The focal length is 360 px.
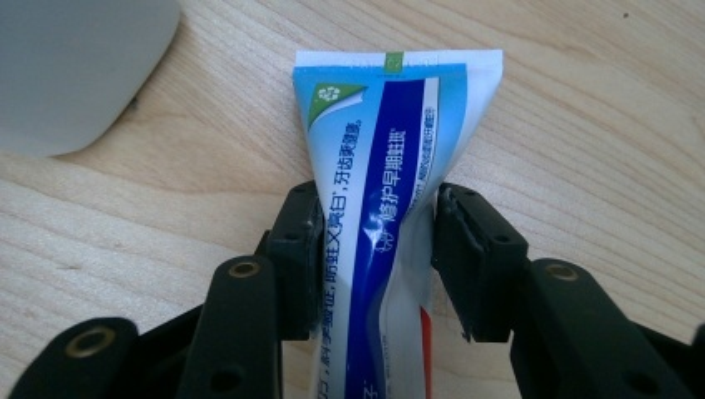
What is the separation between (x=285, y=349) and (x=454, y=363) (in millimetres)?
53

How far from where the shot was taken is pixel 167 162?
0.364 ft

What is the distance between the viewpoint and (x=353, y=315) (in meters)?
0.075

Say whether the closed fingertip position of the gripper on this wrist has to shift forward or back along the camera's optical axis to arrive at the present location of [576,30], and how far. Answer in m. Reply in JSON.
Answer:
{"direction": "forward", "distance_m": 0.020}

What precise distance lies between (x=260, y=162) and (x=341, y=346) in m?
0.064

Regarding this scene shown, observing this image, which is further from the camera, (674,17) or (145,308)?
(674,17)

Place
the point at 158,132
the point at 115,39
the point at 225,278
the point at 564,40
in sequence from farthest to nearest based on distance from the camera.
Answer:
1. the point at 564,40
2. the point at 158,132
3. the point at 115,39
4. the point at 225,278

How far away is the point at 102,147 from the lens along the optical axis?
0.109 meters

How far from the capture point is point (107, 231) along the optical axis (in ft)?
0.350

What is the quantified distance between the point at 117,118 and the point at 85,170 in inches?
0.71

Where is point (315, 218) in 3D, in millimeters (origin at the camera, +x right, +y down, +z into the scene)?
(-8, 4, 81)

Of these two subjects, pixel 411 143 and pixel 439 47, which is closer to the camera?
pixel 411 143

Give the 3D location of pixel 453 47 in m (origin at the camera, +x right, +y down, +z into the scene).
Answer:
(0.036, -0.053, 0.126)

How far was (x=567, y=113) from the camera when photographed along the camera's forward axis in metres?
0.128

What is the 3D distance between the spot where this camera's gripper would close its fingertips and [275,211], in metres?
0.033

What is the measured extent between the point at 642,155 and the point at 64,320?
0.196 meters

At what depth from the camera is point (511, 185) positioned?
122 millimetres

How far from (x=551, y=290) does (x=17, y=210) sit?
14.0cm

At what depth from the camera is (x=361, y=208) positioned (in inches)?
3.10

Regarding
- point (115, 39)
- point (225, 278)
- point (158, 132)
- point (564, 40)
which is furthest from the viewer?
point (564, 40)

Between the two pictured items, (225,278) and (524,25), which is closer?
(225,278)

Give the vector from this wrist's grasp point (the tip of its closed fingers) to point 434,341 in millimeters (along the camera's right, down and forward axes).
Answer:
(17, 38, 0)

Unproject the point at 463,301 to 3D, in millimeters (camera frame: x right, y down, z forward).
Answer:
(25, 23, 80)

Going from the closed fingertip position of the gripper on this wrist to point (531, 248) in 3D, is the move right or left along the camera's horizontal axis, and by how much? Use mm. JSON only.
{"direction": "right", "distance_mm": 51}

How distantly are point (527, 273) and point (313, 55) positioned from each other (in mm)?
91

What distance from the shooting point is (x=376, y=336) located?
74 millimetres

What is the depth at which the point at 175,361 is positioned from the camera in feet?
0.202
